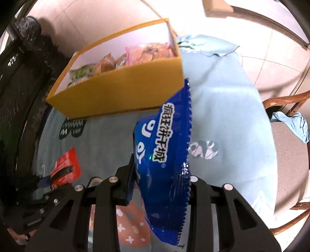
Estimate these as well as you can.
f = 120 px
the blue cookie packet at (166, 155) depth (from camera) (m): 0.065
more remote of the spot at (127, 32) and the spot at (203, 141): spot at (127, 32)
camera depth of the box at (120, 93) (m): 0.195
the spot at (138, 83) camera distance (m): 0.173
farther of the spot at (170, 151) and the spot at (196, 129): spot at (196, 129)
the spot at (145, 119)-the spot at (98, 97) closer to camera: spot at (145, 119)
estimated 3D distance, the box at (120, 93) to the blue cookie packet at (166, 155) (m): 0.163
